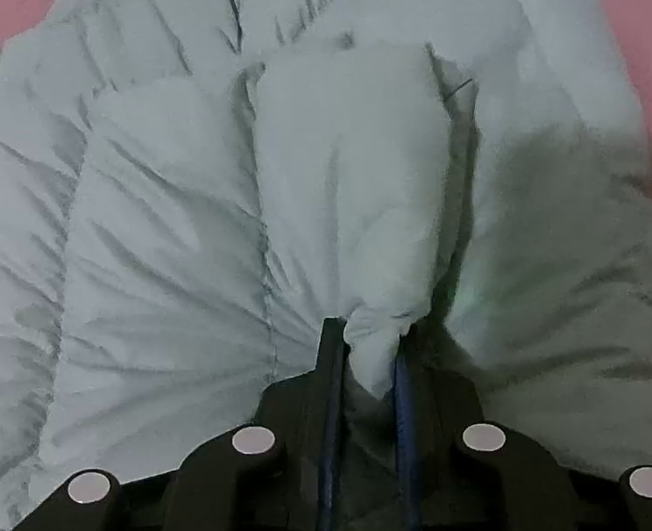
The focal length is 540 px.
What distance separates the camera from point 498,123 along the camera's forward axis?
127 millimetres

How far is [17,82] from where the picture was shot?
0.18 metres

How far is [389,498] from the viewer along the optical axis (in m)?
0.10

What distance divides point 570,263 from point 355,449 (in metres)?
0.06

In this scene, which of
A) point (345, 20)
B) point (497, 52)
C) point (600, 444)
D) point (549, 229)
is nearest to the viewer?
point (600, 444)

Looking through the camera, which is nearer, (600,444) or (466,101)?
(600,444)

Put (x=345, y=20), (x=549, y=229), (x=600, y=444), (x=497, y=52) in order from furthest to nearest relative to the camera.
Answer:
(x=345, y=20) → (x=497, y=52) → (x=549, y=229) → (x=600, y=444)

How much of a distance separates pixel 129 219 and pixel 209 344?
4.2 centimetres

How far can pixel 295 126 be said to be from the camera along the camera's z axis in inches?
5.25

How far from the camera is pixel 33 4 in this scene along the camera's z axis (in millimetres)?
246

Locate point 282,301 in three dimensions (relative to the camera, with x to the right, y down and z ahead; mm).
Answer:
(-10, 8, 120)

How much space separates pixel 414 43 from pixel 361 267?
0.251 feet

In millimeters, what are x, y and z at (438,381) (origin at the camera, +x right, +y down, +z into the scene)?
(20, 21, 93)

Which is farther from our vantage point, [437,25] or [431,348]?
[437,25]

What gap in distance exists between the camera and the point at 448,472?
74 millimetres

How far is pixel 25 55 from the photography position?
0.19 meters

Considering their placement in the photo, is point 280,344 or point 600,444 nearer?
point 600,444

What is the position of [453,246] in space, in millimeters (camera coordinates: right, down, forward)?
(28, -4, 114)

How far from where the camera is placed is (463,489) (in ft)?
0.23

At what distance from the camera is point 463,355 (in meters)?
0.11

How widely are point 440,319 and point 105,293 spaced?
8.0 cm

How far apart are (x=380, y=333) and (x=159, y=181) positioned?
7.2cm

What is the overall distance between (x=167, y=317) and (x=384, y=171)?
60 millimetres
